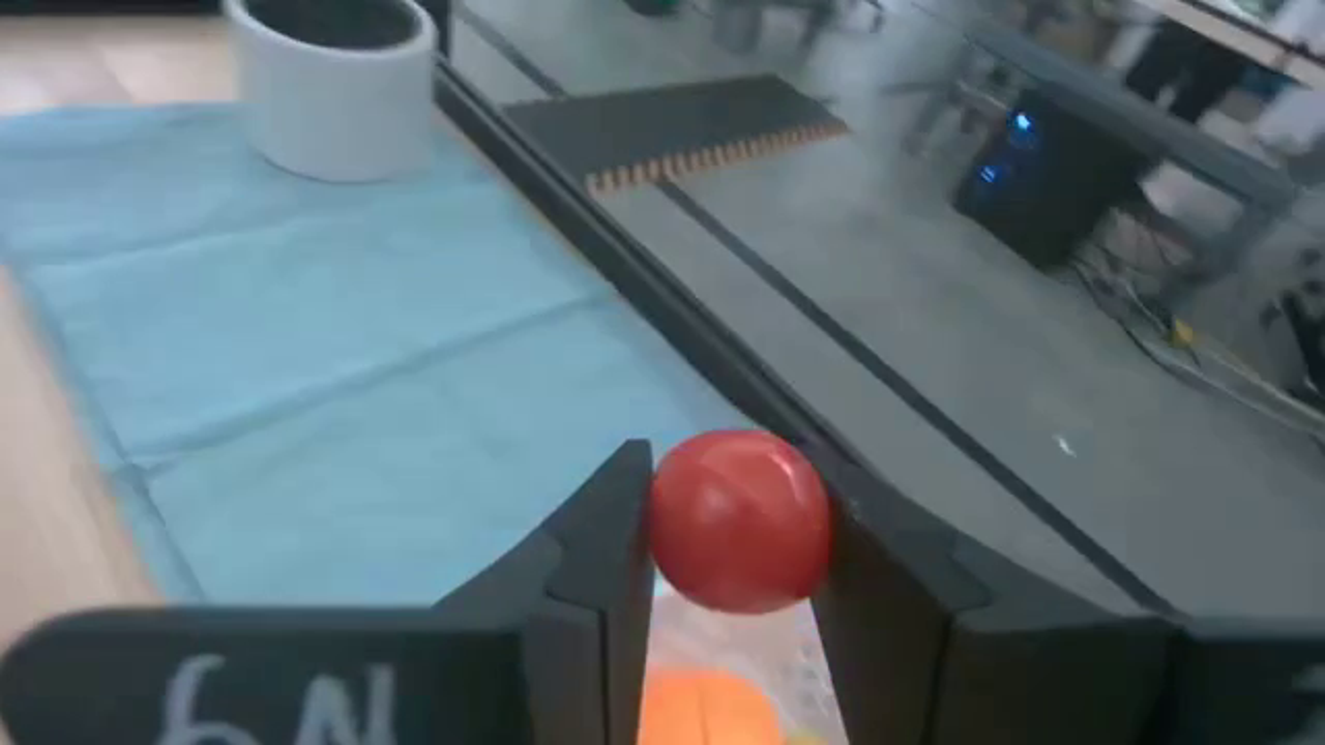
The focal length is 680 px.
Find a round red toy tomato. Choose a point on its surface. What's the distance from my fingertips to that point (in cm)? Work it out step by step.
Where the fingertips would meet: at (725, 482), depth ~ 10.9 cm
Round red toy tomato: at (738, 499), depth ~ 8.6 cm
Ahead = object depth - fingertip depth = 8.6 - 10.9 = -2.3 cm
Right of the fingertips ~ -0.1 cm
Down from the fingertips ~ -0.2 cm
Straight-line distance = sqrt(ahead**2 + right**2 + down**2) = sqrt((-2.3)**2 + (-0.1)**2 + (-0.2)**2) = 2.3 cm
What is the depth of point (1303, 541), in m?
1.84
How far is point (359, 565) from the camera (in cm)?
23.2
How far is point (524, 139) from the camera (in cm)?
41.8
